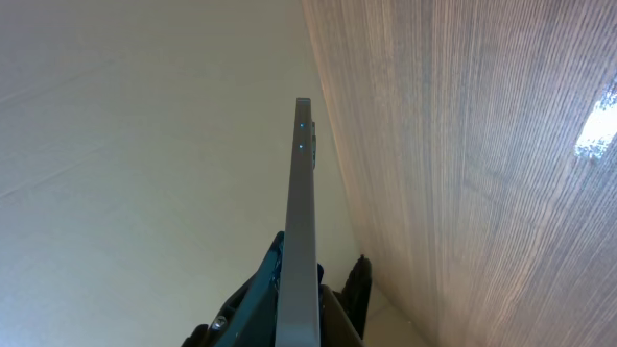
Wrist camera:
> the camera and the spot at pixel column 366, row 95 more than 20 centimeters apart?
Yes.
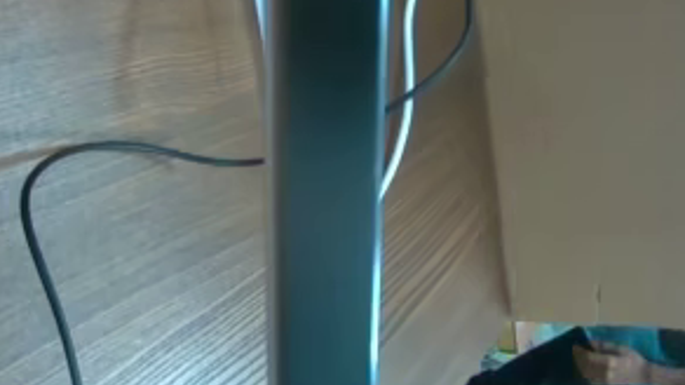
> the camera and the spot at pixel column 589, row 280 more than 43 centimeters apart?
Yes.
